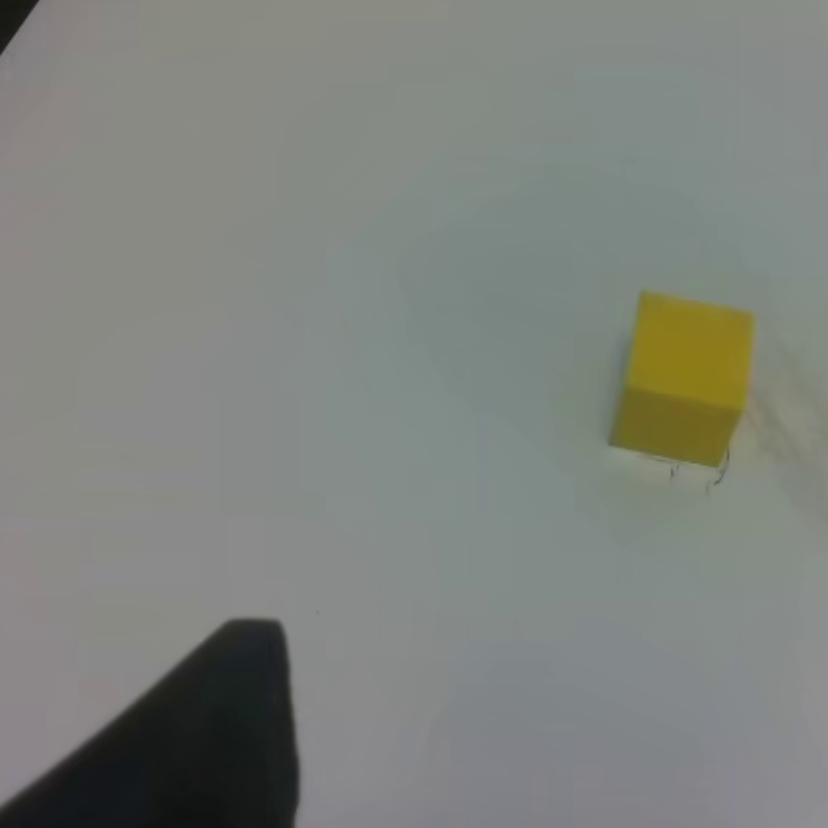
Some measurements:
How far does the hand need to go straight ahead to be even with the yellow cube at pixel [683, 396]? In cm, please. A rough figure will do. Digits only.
23
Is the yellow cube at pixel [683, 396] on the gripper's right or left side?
right
